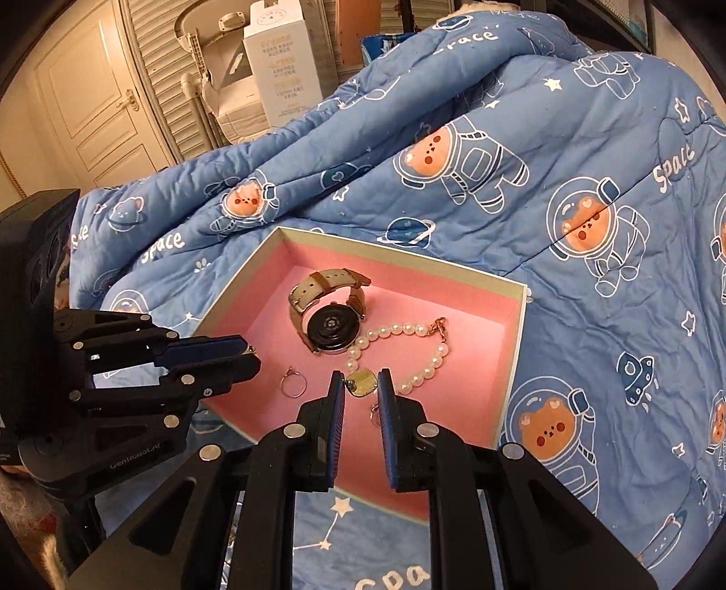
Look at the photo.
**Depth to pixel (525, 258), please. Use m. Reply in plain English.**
I'd estimate 0.205 m.

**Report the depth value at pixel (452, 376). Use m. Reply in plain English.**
Roughly 0.178 m from the viewpoint.

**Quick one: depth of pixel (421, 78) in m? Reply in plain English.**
Roughly 0.187 m.

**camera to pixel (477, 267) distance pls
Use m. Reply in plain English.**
Pixel (477, 267) sits about 0.226 m away.

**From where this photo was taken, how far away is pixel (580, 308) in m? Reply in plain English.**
0.182 m or so.

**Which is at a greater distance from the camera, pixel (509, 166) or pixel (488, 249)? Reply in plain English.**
Pixel (488, 249), I'd say.

